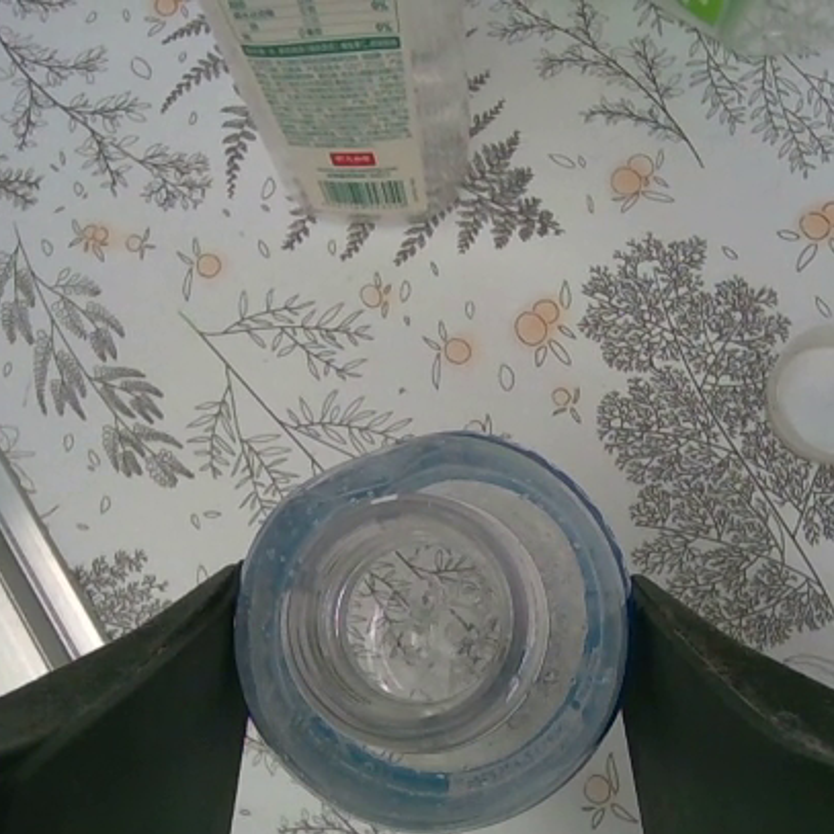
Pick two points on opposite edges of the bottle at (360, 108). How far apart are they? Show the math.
Actual size ≈ 6.2 cm
Edges: (246, 108), (466, 108)
Size in the image = 466 - 246 = 220 px
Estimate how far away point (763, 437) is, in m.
0.242
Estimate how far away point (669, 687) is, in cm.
11.2
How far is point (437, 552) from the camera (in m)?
0.117
